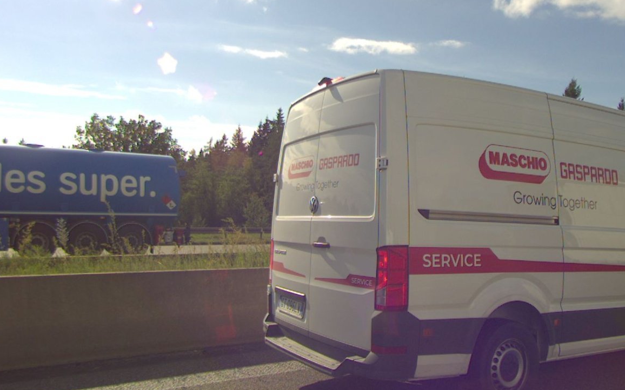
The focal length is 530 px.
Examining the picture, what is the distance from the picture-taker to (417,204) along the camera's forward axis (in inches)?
147

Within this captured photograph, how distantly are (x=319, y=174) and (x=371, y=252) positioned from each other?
1.96ft

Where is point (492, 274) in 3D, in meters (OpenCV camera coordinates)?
(1.36, 0.58, 4.00)

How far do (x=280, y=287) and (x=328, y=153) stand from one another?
879 millimetres

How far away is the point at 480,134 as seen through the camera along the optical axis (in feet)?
13.6

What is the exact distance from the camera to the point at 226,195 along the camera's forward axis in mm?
3555

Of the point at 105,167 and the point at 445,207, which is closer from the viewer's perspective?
the point at 445,207

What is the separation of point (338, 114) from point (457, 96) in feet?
3.51

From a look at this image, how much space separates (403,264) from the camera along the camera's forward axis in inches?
141

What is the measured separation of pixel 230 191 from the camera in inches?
138

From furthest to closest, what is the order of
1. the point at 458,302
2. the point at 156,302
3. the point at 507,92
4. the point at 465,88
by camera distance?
1. the point at 156,302
2. the point at 507,92
3. the point at 465,88
4. the point at 458,302

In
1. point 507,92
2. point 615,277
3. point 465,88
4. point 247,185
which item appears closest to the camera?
point 247,185

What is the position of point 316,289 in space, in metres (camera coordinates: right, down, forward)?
(0.02, 0.56, 3.25)

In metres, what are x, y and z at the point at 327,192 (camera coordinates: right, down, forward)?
(0.10, -0.02, 3.40)

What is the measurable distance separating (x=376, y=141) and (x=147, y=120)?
6395 cm

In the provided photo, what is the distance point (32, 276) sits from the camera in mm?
5425

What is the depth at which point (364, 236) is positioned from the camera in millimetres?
3458

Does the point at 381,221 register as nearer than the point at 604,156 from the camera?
Yes

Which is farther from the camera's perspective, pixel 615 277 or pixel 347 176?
pixel 615 277

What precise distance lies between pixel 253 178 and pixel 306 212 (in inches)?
15.0

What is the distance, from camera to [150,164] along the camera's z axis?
17.1 metres

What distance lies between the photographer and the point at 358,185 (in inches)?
138

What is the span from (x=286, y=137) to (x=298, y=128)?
0.10m
